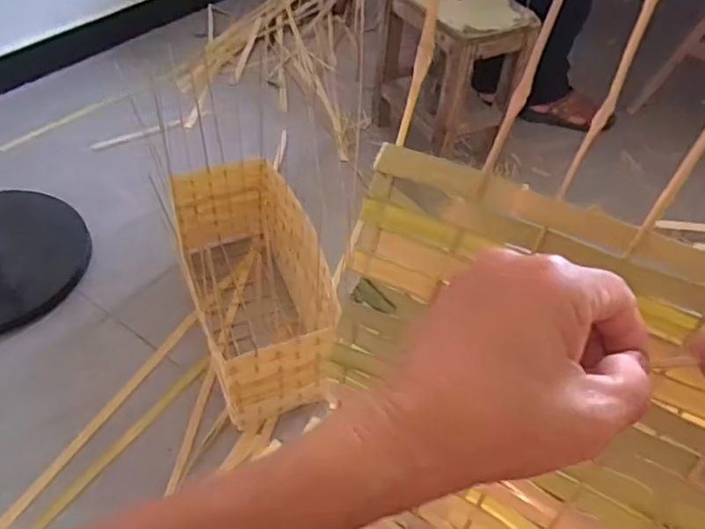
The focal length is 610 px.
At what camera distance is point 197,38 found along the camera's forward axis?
180.3 cm

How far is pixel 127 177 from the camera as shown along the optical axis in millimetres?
1649

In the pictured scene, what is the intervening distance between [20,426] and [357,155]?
3.165 ft

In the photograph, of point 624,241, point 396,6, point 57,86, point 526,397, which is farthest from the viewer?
point 57,86

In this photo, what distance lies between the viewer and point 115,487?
941mm

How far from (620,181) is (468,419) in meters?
1.424

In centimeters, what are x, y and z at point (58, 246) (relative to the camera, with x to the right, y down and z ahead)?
(-57.2, -3.5, 118.3)

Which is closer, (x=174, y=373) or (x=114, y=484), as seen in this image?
(x=114, y=484)

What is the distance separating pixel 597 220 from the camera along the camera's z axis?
287 mm

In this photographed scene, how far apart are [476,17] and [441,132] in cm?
24.7

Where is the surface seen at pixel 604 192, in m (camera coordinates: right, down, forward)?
(0.610, -0.176, 1.473)

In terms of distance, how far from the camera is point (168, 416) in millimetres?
1016

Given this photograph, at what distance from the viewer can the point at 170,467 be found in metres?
0.981

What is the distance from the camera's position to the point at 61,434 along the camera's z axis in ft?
3.531

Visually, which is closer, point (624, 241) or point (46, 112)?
point (624, 241)

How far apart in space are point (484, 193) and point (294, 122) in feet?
4.399

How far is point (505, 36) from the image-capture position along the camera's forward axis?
125.0cm

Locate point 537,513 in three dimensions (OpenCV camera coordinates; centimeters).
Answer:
(11.3, 15.3, 37.3)

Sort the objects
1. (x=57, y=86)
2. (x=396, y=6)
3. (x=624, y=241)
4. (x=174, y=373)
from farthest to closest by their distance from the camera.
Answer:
(x=57, y=86)
(x=396, y=6)
(x=174, y=373)
(x=624, y=241)

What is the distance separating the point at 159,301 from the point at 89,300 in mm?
128

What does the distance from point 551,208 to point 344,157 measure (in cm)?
124.4

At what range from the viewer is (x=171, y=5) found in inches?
72.07

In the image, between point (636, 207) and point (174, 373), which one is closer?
point (174, 373)
